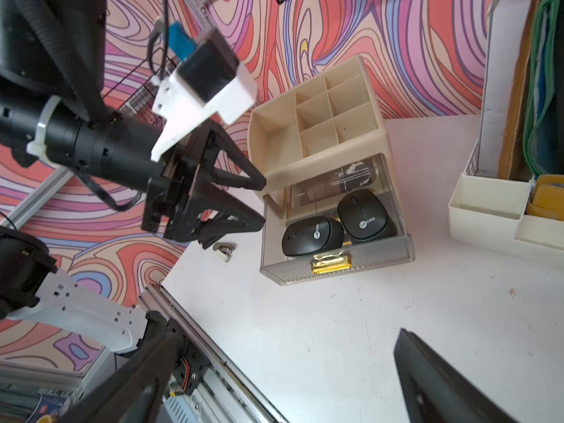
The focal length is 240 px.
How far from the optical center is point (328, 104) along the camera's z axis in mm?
383

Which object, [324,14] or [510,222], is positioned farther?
[324,14]

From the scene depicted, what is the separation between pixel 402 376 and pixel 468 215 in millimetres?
380

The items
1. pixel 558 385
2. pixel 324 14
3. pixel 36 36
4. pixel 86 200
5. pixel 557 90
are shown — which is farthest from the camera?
pixel 86 200

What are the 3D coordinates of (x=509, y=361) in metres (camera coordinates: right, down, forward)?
(0.304, 0.186, 0.309)

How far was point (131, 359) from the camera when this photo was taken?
8.1 cm

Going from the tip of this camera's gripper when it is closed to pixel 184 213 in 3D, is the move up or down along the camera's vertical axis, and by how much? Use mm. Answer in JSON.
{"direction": "up", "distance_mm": 49}

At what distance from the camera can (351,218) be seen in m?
0.33

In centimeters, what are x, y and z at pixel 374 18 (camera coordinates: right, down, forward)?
(22.1, -42.7, 55.4)

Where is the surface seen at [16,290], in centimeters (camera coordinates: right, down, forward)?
(-35.0, 9.8, 32.0)

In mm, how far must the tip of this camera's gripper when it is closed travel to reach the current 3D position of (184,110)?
168

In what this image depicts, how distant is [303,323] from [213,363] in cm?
21.6

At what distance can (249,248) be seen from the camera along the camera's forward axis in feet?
2.15

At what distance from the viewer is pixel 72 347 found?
667 millimetres

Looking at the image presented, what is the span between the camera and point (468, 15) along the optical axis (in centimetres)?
45.9

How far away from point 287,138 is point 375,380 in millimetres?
404

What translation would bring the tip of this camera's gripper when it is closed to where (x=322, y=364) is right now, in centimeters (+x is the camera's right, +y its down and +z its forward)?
(6.8, 19.9, 31.8)

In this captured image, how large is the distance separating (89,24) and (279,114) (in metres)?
0.33

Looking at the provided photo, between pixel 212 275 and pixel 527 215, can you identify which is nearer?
pixel 527 215

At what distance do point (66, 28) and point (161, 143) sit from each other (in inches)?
3.09

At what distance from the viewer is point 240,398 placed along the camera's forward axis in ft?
1.48

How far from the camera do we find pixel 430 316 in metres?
0.38

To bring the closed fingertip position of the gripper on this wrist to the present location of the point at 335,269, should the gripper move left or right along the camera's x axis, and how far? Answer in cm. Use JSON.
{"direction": "right", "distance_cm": 6.7}

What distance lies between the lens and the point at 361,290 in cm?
45.1

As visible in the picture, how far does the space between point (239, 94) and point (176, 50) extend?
2.30 inches

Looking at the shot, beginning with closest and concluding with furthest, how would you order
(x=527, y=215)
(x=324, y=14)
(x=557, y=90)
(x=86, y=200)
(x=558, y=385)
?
1. (x=557, y=90)
2. (x=558, y=385)
3. (x=527, y=215)
4. (x=324, y=14)
5. (x=86, y=200)

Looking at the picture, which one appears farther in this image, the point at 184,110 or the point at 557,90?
the point at 557,90
